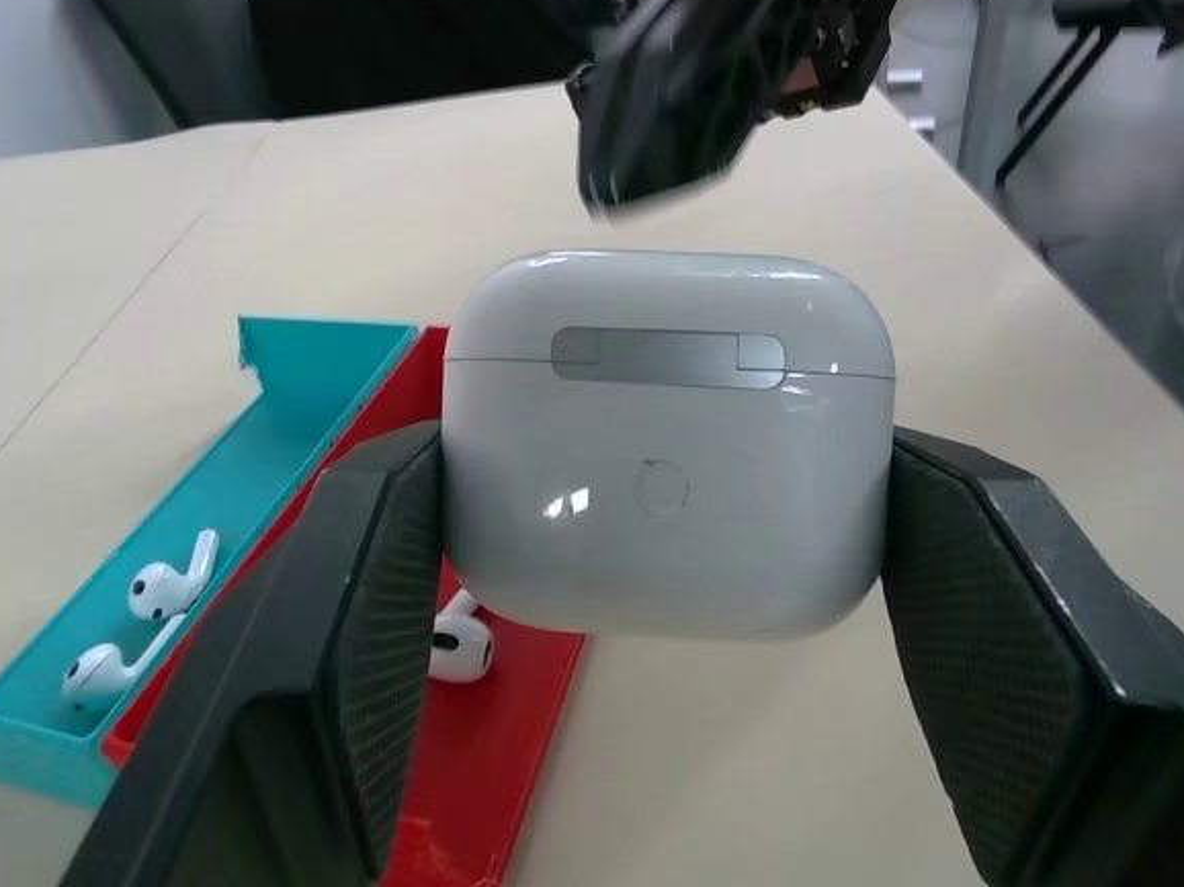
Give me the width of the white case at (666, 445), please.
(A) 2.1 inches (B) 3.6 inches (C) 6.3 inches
(A)

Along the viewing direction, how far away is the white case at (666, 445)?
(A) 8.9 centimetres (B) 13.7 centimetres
(A)

